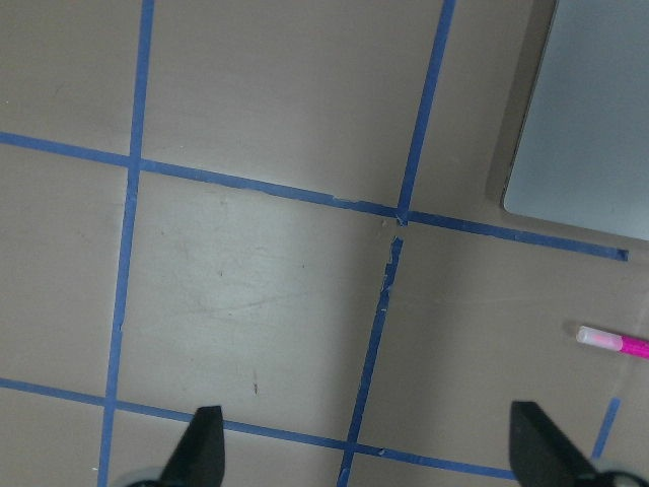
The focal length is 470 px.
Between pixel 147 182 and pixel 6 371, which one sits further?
pixel 6 371

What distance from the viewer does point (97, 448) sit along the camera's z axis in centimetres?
47.7

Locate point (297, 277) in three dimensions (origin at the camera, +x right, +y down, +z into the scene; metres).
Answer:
(-0.027, 0.029, 0.432)

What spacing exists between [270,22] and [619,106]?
295mm

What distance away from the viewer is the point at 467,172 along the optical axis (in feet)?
1.34

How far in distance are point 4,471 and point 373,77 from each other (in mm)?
538

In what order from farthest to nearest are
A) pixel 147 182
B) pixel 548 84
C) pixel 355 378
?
pixel 355 378
pixel 147 182
pixel 548 84

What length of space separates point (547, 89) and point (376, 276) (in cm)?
21.1

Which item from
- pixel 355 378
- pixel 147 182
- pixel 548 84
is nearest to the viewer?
pixel 548 84

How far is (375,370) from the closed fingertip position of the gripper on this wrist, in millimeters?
300

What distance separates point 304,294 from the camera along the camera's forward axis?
436mm

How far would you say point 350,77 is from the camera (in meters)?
0.39

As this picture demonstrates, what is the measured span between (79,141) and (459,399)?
0.42 meters

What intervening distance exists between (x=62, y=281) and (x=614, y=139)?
50.4 centimetres

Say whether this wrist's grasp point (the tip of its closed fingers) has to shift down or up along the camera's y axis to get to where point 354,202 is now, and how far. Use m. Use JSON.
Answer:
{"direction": "up", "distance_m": 0.096}

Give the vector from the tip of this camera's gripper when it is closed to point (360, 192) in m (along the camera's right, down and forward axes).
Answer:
(0.017, -0.104, 0.254)

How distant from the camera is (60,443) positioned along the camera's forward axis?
0.48 metres

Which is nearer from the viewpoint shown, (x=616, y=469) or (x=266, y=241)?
(x=266, y=241)

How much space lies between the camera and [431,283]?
1.414ft

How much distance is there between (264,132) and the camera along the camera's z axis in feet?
1.33

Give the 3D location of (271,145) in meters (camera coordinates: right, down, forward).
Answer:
(-0.048, -0.086, 0.407)

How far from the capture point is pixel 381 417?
1.515ft

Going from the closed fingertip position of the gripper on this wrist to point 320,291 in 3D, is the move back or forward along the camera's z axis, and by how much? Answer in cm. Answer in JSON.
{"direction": "forward", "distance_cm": 27.5}

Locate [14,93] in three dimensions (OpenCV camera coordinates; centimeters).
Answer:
(-26.8, -13.0, 40.2)

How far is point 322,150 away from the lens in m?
0.41

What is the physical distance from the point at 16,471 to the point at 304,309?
0.35 m

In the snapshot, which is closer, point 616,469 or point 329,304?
point 329,304
